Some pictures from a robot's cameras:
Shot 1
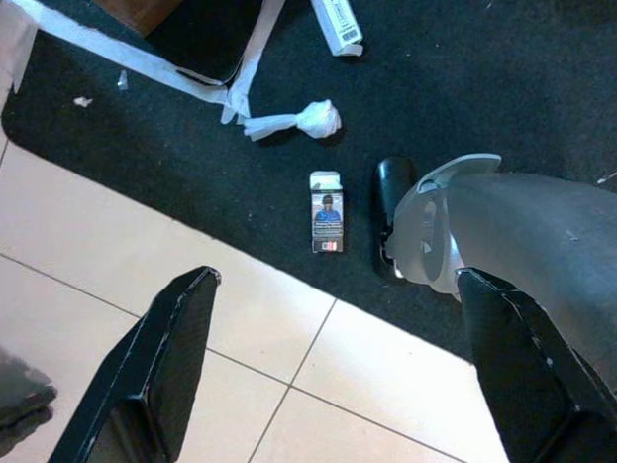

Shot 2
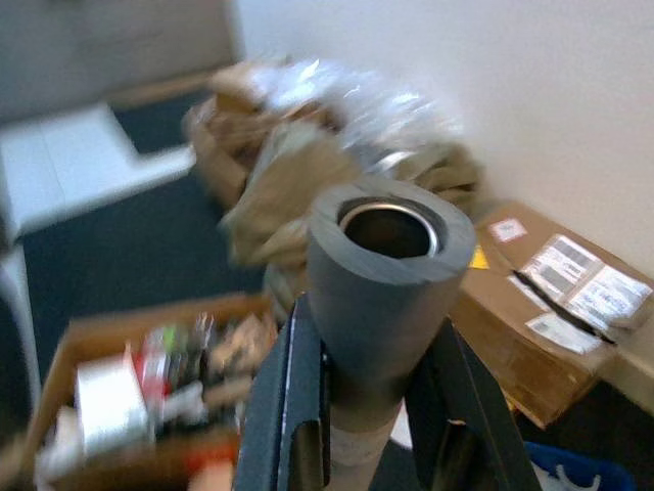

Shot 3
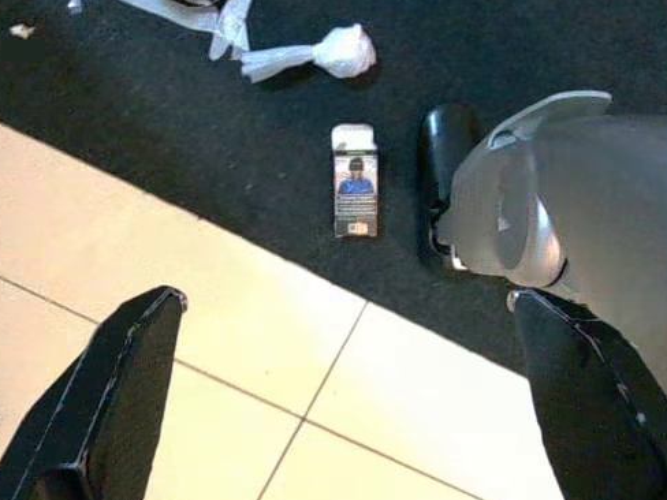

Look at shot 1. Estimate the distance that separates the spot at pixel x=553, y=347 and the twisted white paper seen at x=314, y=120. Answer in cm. 52.8
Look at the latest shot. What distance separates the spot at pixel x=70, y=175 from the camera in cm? 62.8
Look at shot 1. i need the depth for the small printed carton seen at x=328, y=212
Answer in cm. 59.9
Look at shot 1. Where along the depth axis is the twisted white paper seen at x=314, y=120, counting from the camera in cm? 56.8
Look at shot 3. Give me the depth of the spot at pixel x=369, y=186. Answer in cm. 59.8
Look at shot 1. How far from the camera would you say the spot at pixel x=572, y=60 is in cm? 58.1
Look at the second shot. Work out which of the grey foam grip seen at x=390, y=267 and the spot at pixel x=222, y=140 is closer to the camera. grey foam grip seen at x=390, y=267
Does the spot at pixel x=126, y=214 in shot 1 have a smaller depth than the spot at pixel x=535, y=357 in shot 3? No
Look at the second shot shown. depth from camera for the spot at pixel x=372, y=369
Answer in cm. 7.4
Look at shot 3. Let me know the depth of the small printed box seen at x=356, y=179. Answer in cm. 59.7
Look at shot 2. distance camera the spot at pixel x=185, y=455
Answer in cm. 75.5
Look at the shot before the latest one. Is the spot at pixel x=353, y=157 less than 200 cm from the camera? Yes
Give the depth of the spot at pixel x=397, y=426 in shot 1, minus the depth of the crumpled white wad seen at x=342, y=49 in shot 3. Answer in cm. 13.1
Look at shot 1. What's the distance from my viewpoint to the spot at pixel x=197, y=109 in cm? 60.0
